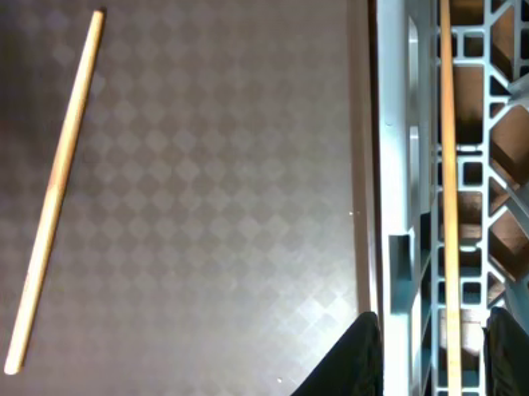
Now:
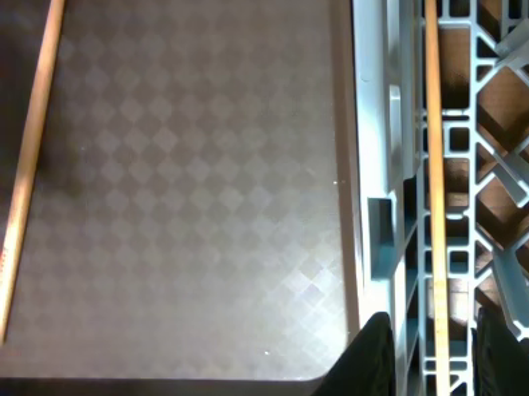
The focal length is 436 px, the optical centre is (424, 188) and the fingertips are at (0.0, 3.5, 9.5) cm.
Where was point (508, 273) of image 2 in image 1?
[520, 305]
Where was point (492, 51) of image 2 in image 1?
[505, 89]
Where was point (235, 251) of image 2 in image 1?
[252, 279]
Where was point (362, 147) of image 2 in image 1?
[384, 187]
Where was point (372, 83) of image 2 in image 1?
[395, 127]
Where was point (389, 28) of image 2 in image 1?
[410, 74]
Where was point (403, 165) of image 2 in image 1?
[420, 200]
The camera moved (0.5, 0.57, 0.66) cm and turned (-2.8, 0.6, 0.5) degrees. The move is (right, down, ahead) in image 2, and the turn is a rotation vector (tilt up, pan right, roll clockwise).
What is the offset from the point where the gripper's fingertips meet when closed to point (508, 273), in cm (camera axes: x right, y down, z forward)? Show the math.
Same point in image 1: (520, 305)
Lens distortion: small
With the camera's turn undone = (520, 305) rotated by (2.8, -0.6, -0.5) degrees = (515, 281)
Parallax in y = 281 − 273 = 8 px, too small to triangulate
Depth by eye ≈ 20.7 cm
Right of the camera = (x − centre x) × depth ÷ focal length = (508 − 424) × 20.7 ÷ 436 = 4.0 cm
Down from the camera = (y − centre y) × depth ÷ focal length = (273 − 188) × 20.7 ÷ 436 = 4.0 cm
From the fingertips = (right, down, depth) − fingertips = (4.0, 4.0, 20.7) − (0.0, 3.5, 9.5) = (4.0, 0.5, 11.2) cm
Would closing now pinch that exact spot? no
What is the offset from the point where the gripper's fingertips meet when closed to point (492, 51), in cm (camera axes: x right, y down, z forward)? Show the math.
Same point in image 1: (505, 89)
Lens distortion: small
With the camera's turn undone = (505, 89) rotated by (2.8, -0.6, -0.5) degrees = (500, 66)
Parallax in y = 66 − 51 = 15 px
Pixels from centre = 66 − 188 = -122 px
Depth = (focal length × move down − pixels from centre × move ahead) ÷ parallax = (436 × 0.57 − (-122) × 0.66) ÷ 15 = (248.52 − (-80.52)) ÷ 15 = 329.04 ÷ 15 = 21.9 cm
Right of the camera = (x − centre x) × depth ÷ focal length = (492 − 424) × 21.9 ÷ 436 = 3.4 cm
Down from the camera = (y − centre y) × depth ÷ focal length = (51 − 188) × 21.9 ÷ 436 = -6.9 cm
From the fingertips = (right, down, depth) − fingertips = (3.4, -6.9, 21.9) − (0.0, 3.5, 9.5) = (3.4, -10.4, 12.4) cm
Would closing now pinch that exact spot? no
